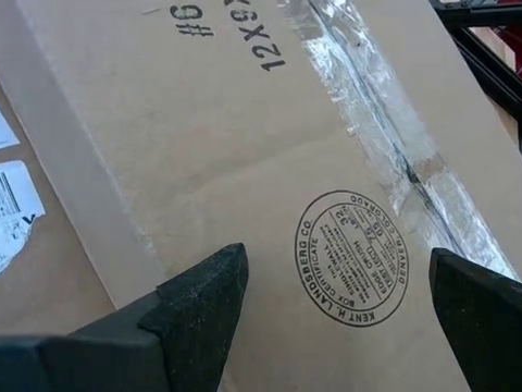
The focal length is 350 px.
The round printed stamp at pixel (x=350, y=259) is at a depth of 13.6 centimetres.
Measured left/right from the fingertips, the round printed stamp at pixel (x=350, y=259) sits 0.8 centimetres to the right.
